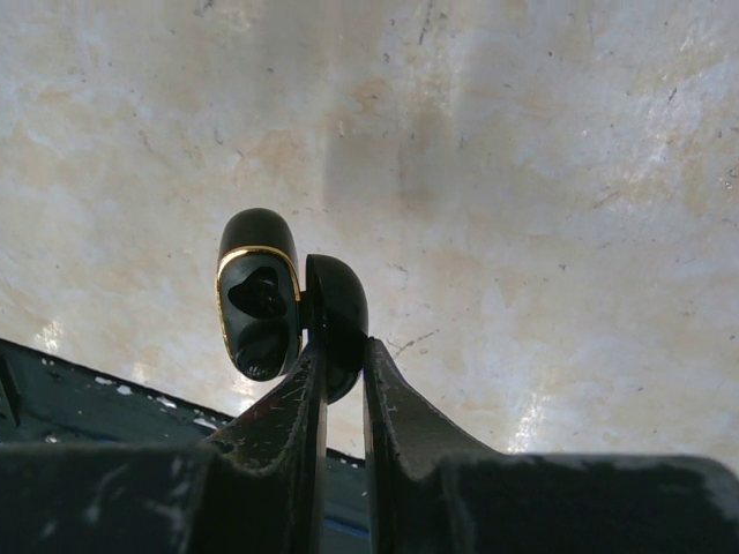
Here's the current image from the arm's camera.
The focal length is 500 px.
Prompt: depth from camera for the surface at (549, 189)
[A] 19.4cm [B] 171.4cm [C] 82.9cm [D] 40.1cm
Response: [A] 19.4cm

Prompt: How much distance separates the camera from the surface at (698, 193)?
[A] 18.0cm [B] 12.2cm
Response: [A] 18.0cm

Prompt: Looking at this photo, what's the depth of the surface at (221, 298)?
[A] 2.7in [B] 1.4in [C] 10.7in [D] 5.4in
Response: [D] 5.4in

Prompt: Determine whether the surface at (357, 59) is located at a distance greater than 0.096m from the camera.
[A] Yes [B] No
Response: [A] Yes

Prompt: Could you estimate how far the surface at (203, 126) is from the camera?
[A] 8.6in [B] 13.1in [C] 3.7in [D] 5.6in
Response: [A] 8.6in

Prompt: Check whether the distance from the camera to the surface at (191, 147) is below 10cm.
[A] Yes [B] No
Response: [B] No

